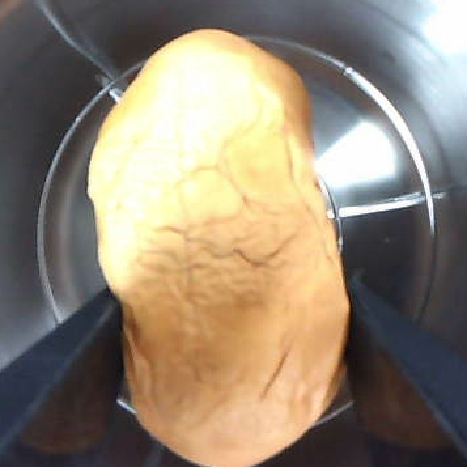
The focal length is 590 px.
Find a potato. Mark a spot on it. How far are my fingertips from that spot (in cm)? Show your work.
Where the fingertips would meet: pixel (236, 300), depth ≈ 12.3 cm
Potato: pixel (219, 258), depth ≈ 10.6 cm
Ahead = object depth − fingertip depth = 10.6 − 12.3 = -1.7 cm
Right of the fingertips ≈ -0.3 cm
Down from the fingertips ≈ -1.2 cm
Straight-line distance = √(ahead² + right² + down²) = √((-1.7)² + (-0.3)² + (-1.2)²) = 2.1 cm
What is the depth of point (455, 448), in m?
0.070
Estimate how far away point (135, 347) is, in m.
0.109
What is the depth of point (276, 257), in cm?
10.7
